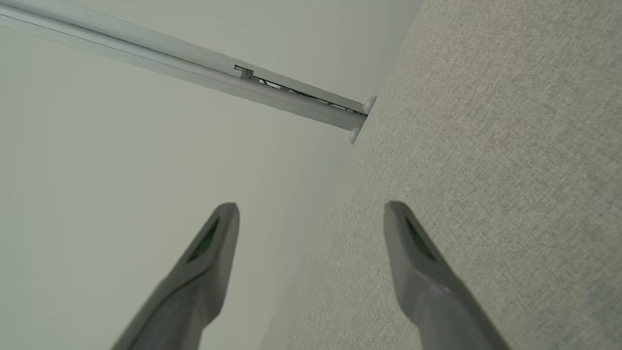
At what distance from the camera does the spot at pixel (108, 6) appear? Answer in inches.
21.9 inches
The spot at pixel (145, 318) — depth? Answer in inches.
2.7 inches
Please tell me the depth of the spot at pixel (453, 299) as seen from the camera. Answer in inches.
3.0 inches
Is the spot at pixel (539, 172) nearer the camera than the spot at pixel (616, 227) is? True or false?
false
